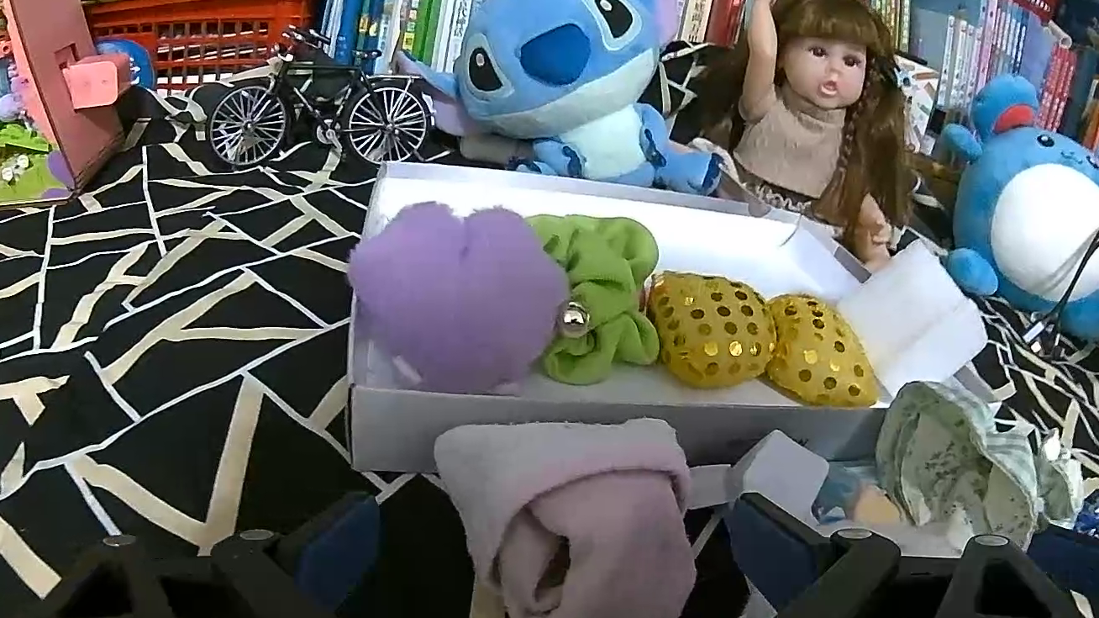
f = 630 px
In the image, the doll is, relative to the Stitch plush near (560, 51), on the right.
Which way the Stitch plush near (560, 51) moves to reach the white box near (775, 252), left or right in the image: right.
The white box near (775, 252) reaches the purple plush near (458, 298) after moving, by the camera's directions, 0.194 m to the left, 0.052 m down and 0.212 m back.
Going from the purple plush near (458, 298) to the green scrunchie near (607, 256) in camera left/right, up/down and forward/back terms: 0.056 m to the right, 0.020 m up and 0.035 m forward.
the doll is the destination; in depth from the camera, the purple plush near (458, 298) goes farther
